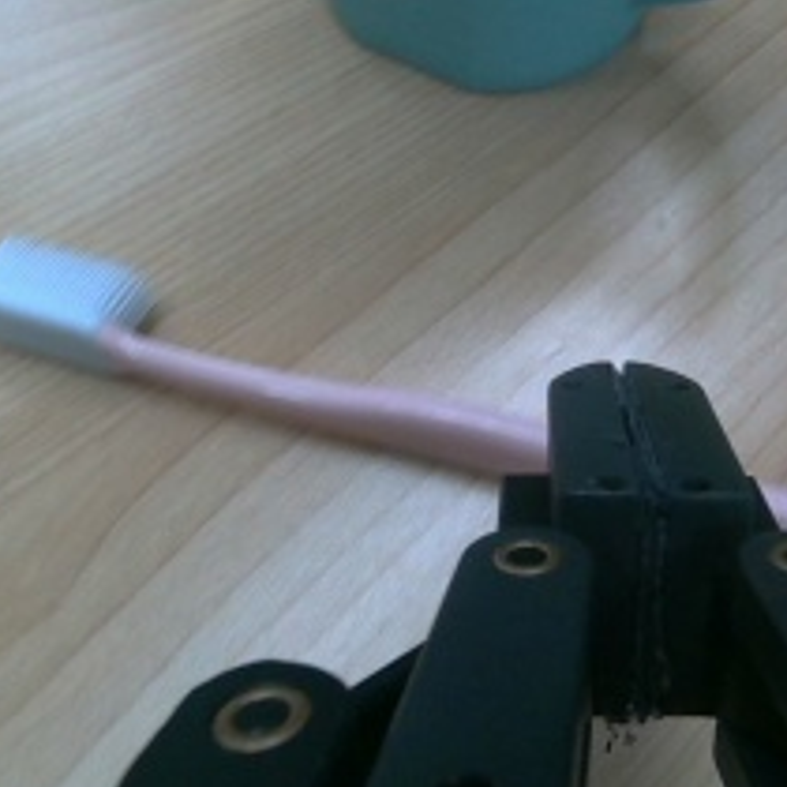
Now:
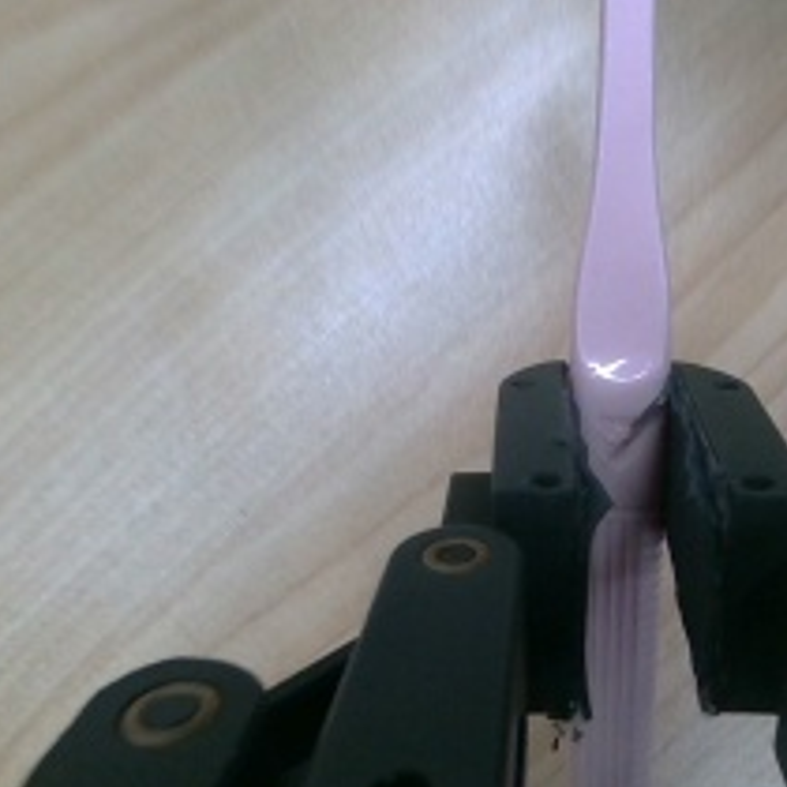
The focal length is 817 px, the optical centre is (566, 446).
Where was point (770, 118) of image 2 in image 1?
[394, 257]
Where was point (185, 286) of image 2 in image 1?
out of view
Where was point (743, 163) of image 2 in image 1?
[364, 300]
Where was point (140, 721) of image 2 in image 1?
on the gripper
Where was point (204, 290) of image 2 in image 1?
out of view
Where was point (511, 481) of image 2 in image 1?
on the gripper
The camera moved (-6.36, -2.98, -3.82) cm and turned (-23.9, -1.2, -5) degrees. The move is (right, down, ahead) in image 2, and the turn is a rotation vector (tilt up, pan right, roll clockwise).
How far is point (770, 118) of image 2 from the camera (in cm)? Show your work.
Same point in image 1: (394, 257)
Lens distortion: small
With the camera's turn undone = (394, 257) rotated by (23.9, 1.2, 5) degrees = (414, -184)
Parallax in x = 414 - 770 = -356 px
Pixels from centre = 414 - 566 = -152 px
Depth = (focal length * move right - pixels from centre * move ahead) / parallax = (817 * (-6.36) - (-152) * (-3.82)) / (-356) = (-5196.12 - 580.64) / (-356) = -5776.76 / (-356) = 16.2 cm
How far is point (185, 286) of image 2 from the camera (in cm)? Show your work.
Same point in image 1: out of view, so can't triangulate
Estimated depth: about 15.2 cm
